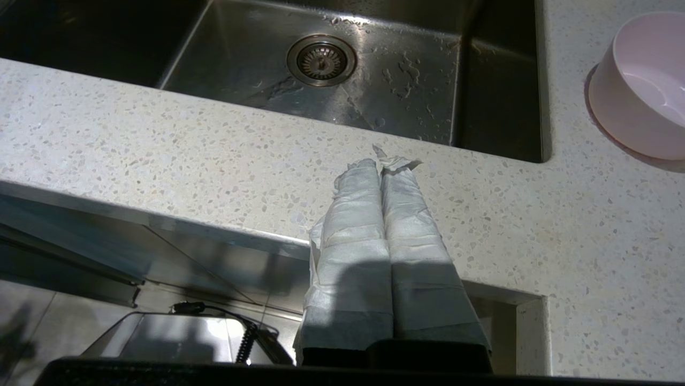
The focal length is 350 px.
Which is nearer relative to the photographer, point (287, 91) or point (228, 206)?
point (228, 206)

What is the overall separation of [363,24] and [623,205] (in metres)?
0.539

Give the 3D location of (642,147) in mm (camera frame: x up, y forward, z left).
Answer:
(33, 249, -218)

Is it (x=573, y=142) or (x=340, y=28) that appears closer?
(x=573, y=142)

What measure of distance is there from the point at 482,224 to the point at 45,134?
1.046ft

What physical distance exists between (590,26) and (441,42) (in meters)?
0.326

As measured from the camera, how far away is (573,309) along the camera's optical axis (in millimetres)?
203

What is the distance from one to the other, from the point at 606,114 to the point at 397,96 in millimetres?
350

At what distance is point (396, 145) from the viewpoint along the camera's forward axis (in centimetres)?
25.4

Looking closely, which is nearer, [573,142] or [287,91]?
[573,142]

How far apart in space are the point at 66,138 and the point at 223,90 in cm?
34.3

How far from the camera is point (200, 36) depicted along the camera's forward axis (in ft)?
2.023

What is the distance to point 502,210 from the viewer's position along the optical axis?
232 millimetres

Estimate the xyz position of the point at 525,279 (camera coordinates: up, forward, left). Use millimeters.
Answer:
(-53, 210, -111)

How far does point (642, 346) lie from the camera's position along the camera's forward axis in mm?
194

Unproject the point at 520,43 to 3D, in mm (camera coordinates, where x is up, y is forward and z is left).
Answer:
(169, 387, -199)

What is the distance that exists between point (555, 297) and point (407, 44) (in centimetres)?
53.5

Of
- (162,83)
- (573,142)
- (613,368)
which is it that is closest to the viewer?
(613,368)

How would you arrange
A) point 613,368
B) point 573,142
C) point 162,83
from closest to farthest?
point 613,368
point 573,142
point 162,83

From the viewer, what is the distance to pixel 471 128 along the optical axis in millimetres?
508

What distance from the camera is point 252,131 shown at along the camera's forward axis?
25.4cm

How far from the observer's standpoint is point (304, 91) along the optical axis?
57.2 cm

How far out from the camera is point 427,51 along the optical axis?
0.620m
